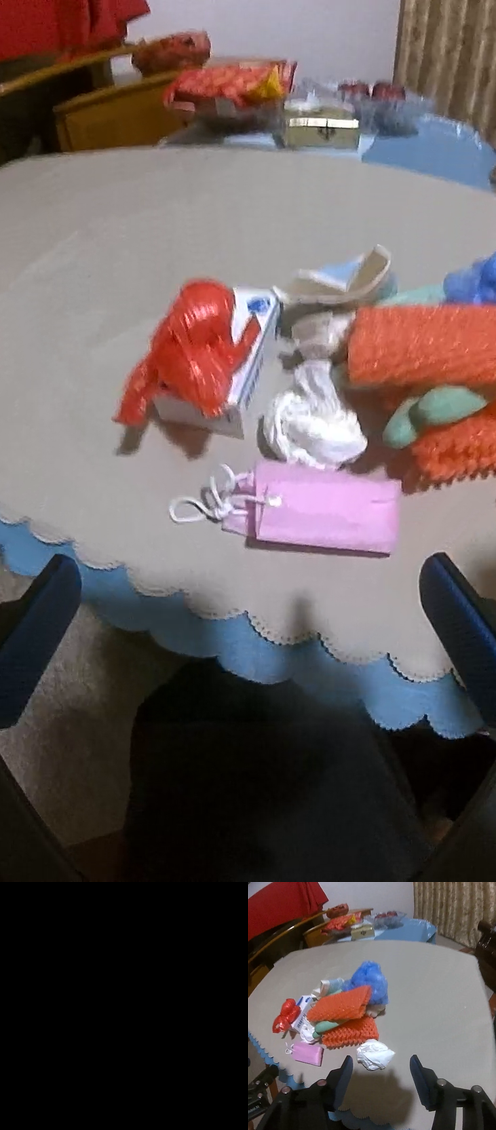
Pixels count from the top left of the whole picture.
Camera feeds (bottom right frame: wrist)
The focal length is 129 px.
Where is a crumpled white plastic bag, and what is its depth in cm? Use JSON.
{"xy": [373, 1056], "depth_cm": 18.6}
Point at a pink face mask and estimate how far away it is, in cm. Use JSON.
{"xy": [309, 1054], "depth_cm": 22.5}
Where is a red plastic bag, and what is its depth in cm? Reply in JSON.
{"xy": [286, 1014], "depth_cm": 24.3}
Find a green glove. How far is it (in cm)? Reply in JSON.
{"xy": [324, 1026], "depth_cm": 21.0}
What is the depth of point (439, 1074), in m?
0.197
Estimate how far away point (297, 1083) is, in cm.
21.2
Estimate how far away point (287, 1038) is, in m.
0.279
